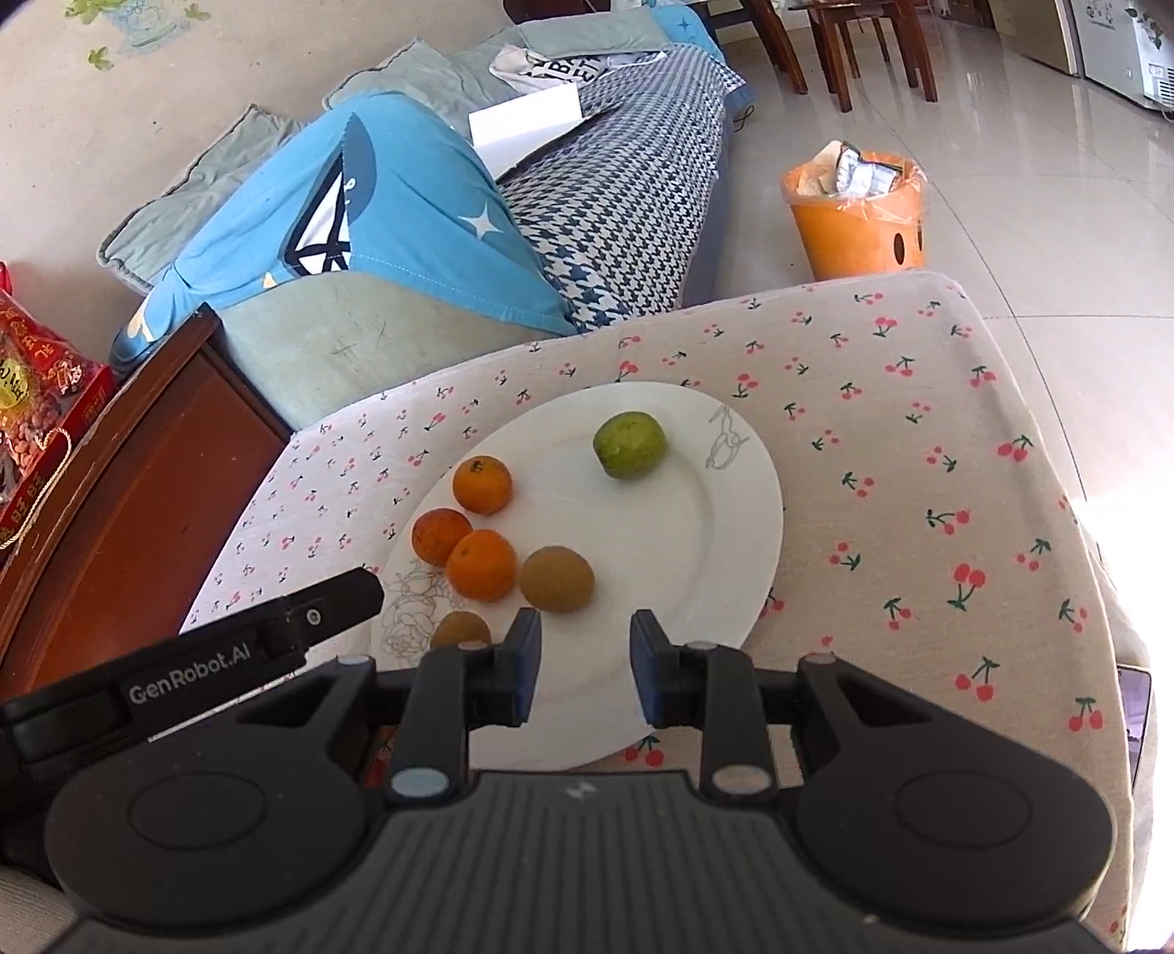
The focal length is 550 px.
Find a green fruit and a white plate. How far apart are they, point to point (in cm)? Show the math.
Green fruit: pixel (629, 446), depth ≈ 24.1 cm
White plate: pixel (661, 558), depth ≈ 22.1 cm
Offset across the image ≈ 4.9 cm
Depth offset = 24.1 - 22.1 = 2.0 cm
Total distance = sqrt(offset across the image^2 + depth offset^2) = sqrt(4.9^2 + 2.0^2) = 5.3 cm
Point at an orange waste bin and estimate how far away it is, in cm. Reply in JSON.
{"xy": [855, 220], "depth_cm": 53.2}
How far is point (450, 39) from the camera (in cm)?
122.1
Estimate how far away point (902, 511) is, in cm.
18.6
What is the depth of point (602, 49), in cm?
122.7
